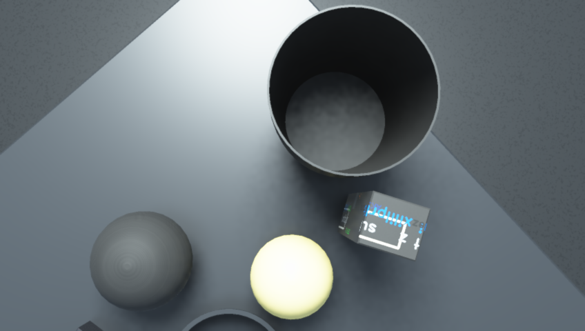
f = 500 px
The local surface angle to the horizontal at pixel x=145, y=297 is 42°.
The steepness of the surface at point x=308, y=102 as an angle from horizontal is 0°.
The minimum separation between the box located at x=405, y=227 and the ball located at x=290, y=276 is 1.7 centimetres.
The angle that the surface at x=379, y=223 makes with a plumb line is 90°.
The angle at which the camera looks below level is 86°.
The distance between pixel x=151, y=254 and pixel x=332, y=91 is 17.5 centimetres.
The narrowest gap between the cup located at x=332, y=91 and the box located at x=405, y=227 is 0.9 centimetres.
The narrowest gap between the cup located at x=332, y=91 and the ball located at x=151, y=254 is 9.0 centimetres.
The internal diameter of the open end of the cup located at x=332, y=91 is 9.2 centimetres.
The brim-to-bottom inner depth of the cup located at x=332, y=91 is 10.6 centimetres.
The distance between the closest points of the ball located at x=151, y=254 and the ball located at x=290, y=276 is 4.0 centimetres.
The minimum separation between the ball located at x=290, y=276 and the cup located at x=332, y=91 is 4.5 centimetres.
